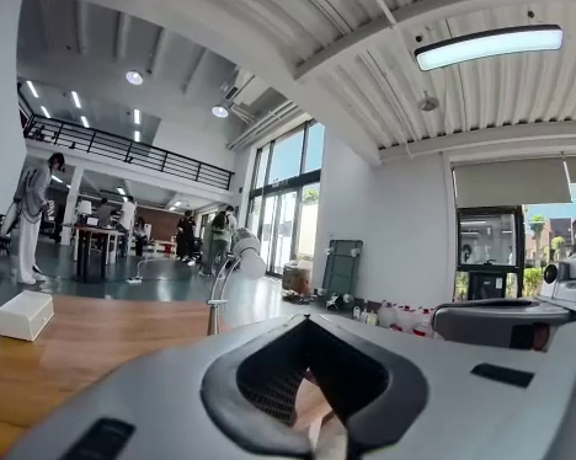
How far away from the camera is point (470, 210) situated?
1.87 metres

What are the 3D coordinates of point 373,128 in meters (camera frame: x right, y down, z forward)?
(1.167, -1.417, 2.224)

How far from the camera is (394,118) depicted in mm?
1930

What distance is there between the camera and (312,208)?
4.25 m

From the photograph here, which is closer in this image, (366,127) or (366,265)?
(366,127)

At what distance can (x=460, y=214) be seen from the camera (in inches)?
77.78

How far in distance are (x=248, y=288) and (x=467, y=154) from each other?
4251 millimetres

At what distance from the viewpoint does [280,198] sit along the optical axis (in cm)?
516.8

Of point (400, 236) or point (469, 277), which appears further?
point (400, 236)

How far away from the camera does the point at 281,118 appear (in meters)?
5.13

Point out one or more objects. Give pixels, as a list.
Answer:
- lamp (220, 288)
- box (25, 314)

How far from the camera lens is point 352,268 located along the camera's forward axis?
277.1 cm

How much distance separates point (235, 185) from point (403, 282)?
616.1 cm

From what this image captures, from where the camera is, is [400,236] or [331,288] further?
[331,288]

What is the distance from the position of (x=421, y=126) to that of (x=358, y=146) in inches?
36.18

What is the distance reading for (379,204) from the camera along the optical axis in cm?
270.1

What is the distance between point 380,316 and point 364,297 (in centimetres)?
42.6

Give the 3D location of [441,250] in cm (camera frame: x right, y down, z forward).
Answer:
(198.4, 27.5, 196.7)
